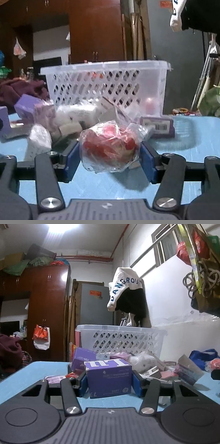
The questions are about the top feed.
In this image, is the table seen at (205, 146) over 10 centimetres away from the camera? yes
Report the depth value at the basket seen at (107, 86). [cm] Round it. 37 centimetres
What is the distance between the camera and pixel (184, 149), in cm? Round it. 27 centimetres
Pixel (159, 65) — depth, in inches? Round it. 13 inches
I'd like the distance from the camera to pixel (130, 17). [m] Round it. 2.72 metres
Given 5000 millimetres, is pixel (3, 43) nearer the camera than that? yes
